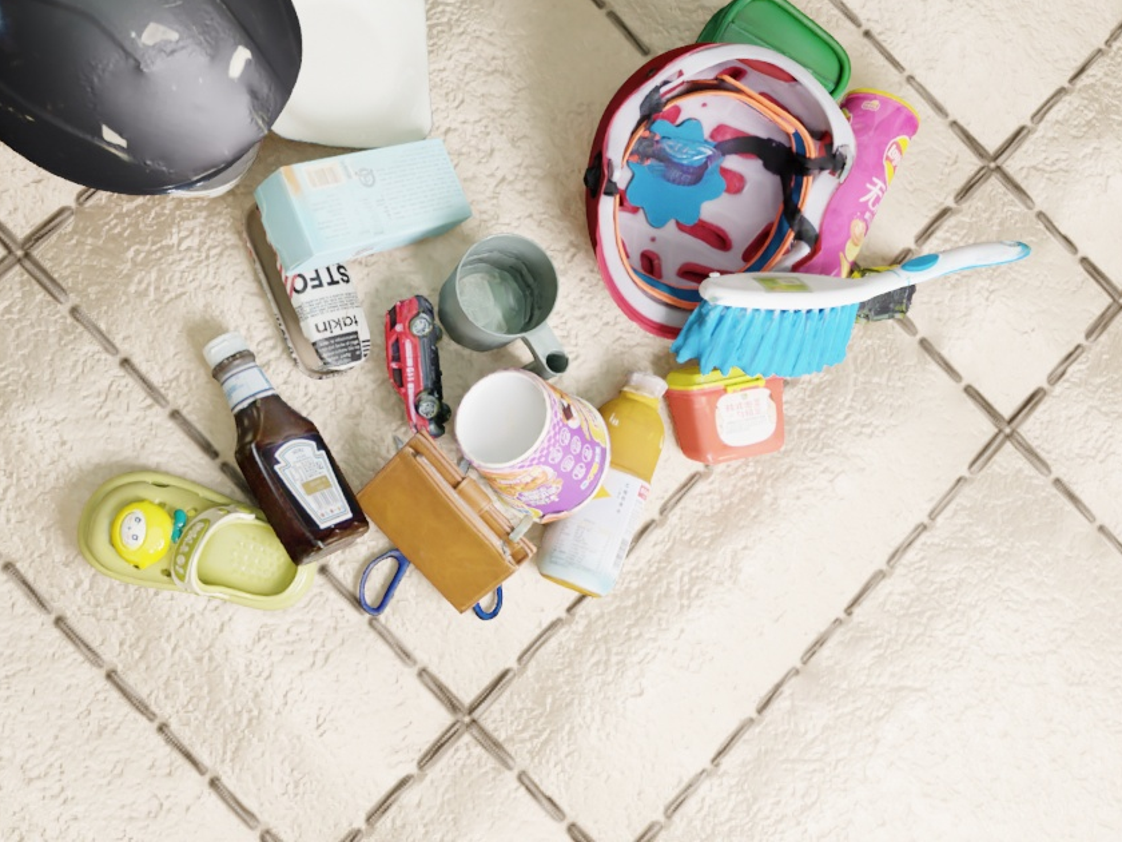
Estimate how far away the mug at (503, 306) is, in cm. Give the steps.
Endpoints: (534, 242), (534, 370)
Real size ≈ 10.5 cm
Size in the image = 370 - 242 = 128 px
Focal length ≈ 1230 px
Distance = focal length × real size / size in the image = 1230 × 10.5 / 128 = 100.9 cm
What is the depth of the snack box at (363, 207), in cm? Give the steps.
Endpoints: (264, 226), (458, 177)
Real size ≈ 16.2 cm
Size in the image = √((458 - 264)² + (226 - 177)²) = 200 px
Distance = focal length × real size / size in the image = 1230 × 16.2 / 200 = 99.6 cm
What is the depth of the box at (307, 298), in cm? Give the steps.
Endpoints: (253, 206), (323, 378)
Real size ≈ 15.4 cm
Size in the image = √((323 - 253)² + (378 - 206)²) = 186 px
Distance = focal length × real size / size in the image = 1230 × 15.4 / 186 = 101.8 cm
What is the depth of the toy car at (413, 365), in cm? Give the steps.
Endpoints: (416, 294), (432, 437)
Real size ≈ 11.9 cm
Size in the image = √((432 - 416)² + (437 - 294)²) = 144 px
Distance = focal length × real size / size in the image = 1230 × 11.9 / 144 = 101.6 cm
